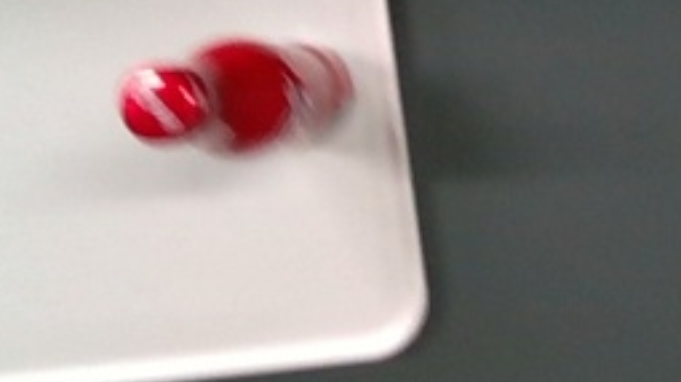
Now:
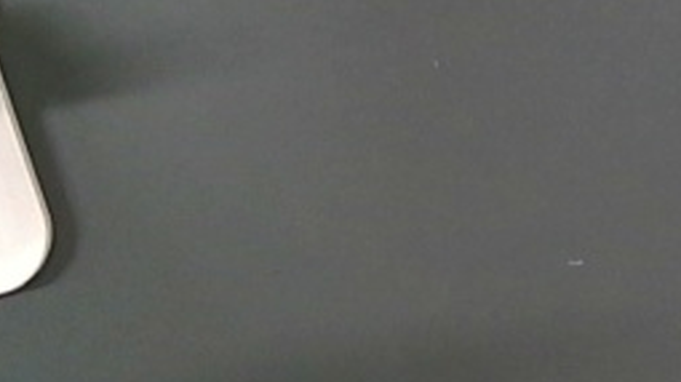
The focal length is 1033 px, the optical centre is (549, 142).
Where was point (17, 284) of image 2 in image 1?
[375, 350]
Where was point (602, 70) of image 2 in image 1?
out of view
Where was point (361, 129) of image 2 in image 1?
out of view
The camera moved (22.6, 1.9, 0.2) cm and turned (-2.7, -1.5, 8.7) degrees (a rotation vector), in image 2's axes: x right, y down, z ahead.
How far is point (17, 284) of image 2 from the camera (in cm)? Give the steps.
Same point in image 1: (375, 350)
Lens distortion: small
Corrected for the turn = (375, 350) rotated by (2.7, 1.5, -8.7) degrees = (433, 321)
Parallax in x = 433 - 17 = 416 px
Pixels from centre = 433 - 549 = -116 px
Depth = (focal length · move right - pixels from centre · move ahead) / parallax = (1033 · 22.6 - (-116) · 0.2) / 416 = (23345.8 - (-23.2)) / 416 = 23369 / 416 = 56.2 cm
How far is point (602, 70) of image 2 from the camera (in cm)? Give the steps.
Same point in image 1: out of view, so can't triangulate
Estimated depth ≈ 53.5 cm
